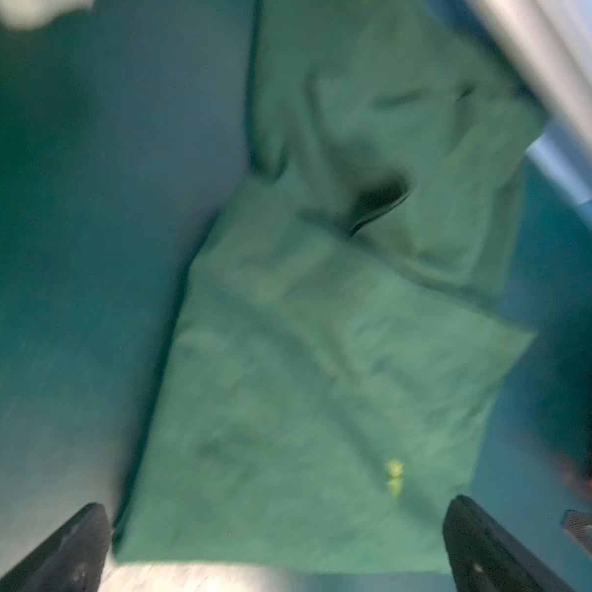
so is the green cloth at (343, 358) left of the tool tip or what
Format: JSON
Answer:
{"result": false}
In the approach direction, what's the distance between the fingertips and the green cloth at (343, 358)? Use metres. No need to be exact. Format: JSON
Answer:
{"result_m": 0.14}
